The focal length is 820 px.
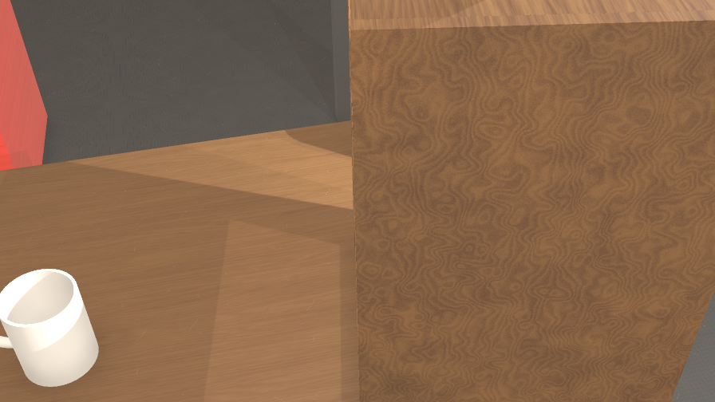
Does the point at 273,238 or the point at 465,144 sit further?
the point at 273,238

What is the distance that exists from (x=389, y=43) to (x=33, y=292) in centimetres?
54.5

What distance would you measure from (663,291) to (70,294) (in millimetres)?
536

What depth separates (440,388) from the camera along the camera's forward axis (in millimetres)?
469

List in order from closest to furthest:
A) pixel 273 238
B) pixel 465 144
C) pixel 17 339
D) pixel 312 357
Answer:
pixel 465 144, pixel 17 339, pixel 312 357, pixel 273 238

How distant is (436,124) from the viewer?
1.139 ft

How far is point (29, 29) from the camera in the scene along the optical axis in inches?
105.38

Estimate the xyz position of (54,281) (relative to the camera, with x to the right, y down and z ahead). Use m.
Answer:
(-0.276, 0.074, 0.744)

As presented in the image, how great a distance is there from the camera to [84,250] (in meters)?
0.874

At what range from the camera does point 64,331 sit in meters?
0.707

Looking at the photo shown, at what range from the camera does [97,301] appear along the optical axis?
2.682 feet

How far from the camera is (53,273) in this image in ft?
2.417

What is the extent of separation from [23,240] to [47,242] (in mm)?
28

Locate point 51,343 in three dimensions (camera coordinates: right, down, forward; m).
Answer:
(-0.264, 0.123, 0.705)

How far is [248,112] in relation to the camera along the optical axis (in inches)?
90.36

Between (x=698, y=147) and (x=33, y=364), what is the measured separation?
23.23 inches

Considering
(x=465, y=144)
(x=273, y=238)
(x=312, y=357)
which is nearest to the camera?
(x=465, y=144)

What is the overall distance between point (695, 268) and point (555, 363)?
0.311 ft

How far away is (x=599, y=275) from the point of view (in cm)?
41.1

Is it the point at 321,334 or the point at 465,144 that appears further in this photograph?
the point at 321,334

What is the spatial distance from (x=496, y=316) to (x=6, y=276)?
0.604m

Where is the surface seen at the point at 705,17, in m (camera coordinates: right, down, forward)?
(0.136, -0.072, 0.319)
